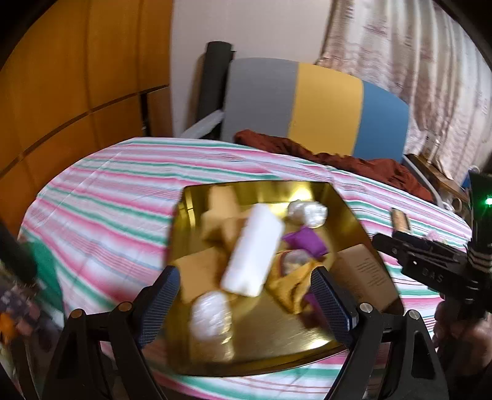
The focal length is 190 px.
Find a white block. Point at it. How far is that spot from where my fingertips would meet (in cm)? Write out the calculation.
Where the fingertips would meet: at (244, 264), depth ≈ 13.1 cm
White block: at (248, 268), depth ≈ 18.6 cm
Ahead = object depth - fingertip depth = 18.6 - 13.1 = 5.5 cm
Right of the fingertips ≈ 0.4 cm
Down from the fingertips ≈ 1.9 cm
Distance = sqrt(ahead^2 + right^2 + down^2) = sqrt(5.5^2 + 0.4^2 + 1.9^2) = 5.8 cm
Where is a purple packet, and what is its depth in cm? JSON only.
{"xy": [304, 239], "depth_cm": 26.4}
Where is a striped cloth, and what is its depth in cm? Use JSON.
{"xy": [101, 220], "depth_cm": 30.4}
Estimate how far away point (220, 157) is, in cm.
49.3
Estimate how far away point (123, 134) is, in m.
0.816
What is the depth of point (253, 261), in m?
0.191
